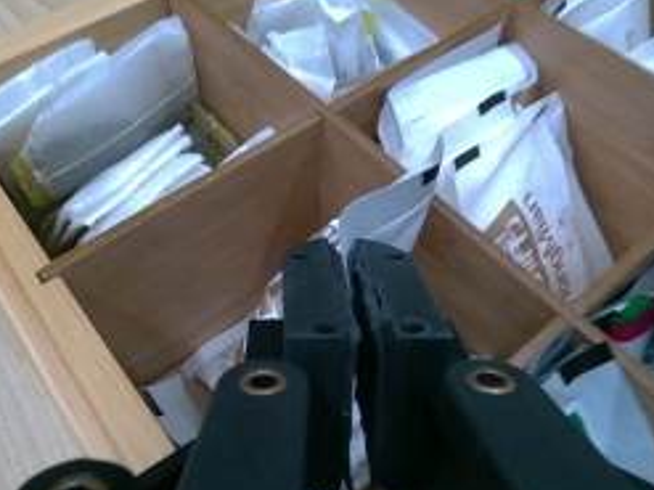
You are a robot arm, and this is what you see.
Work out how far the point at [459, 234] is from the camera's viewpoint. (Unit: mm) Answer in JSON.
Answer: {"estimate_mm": 114}
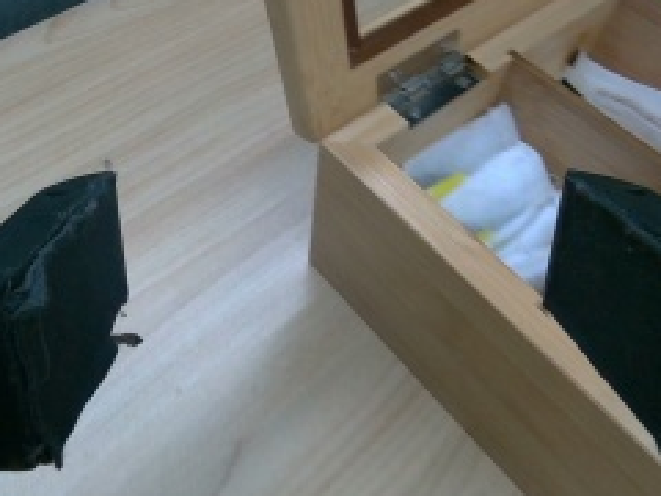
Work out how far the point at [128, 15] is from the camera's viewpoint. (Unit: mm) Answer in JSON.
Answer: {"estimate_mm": 316}
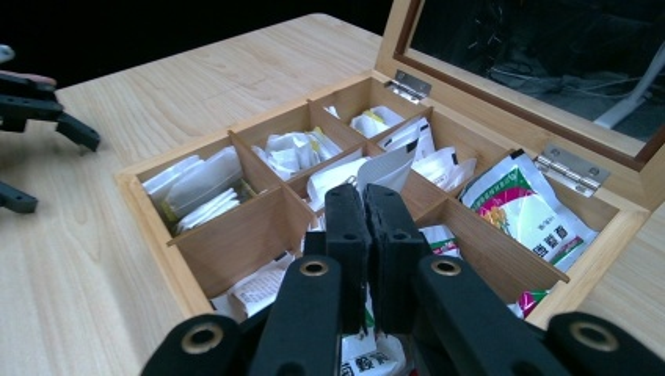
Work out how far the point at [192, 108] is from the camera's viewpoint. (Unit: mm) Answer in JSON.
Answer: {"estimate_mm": 408}
